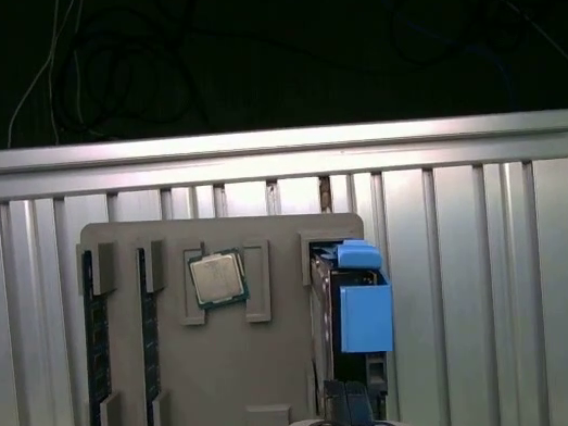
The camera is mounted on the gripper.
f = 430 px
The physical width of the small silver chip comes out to 4 cm.
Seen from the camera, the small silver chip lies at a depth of 30 cm.
